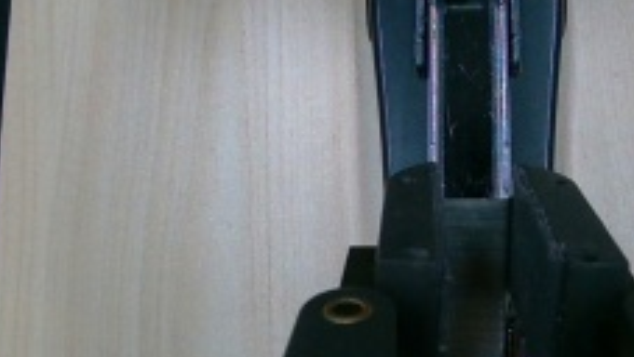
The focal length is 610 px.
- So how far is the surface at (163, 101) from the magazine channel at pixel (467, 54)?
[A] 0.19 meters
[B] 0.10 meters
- [B]
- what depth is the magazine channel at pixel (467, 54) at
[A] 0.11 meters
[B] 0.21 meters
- [A]
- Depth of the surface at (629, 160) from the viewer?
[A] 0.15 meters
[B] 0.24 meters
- [A]
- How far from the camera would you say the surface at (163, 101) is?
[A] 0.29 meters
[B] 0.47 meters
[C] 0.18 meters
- [C]
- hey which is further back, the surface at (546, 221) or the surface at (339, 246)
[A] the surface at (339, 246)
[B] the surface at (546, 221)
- [A]
